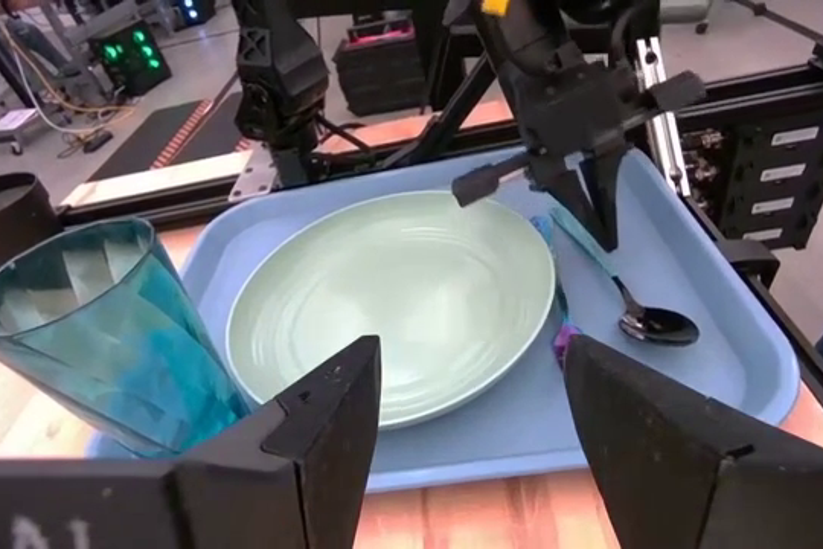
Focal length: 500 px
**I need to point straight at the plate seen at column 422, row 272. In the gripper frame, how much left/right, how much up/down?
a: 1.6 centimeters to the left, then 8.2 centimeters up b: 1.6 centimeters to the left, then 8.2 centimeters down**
b: 1.6 centimeters to the left, then 8.2 centimeters down

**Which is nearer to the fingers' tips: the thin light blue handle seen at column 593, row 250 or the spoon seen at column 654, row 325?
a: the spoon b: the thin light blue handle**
a: the spoon

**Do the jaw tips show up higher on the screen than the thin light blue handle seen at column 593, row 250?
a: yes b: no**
b: no

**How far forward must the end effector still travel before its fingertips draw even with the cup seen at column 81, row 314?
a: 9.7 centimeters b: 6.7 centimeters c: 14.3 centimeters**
a: 9.7 centimeters

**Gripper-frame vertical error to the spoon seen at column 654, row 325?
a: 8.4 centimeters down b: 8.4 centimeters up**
a: 8.4 centimeters down

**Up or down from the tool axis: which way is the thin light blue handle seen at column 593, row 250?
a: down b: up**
a: down

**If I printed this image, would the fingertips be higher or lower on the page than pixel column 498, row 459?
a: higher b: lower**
a: higher

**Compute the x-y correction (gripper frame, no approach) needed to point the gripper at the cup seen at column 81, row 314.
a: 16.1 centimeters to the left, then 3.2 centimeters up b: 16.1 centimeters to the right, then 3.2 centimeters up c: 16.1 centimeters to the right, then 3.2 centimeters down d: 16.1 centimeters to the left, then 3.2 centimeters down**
d: 16.1 centimeters to the left, then 3.2 centimeters down

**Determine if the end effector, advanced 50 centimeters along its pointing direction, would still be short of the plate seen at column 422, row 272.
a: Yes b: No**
b: No

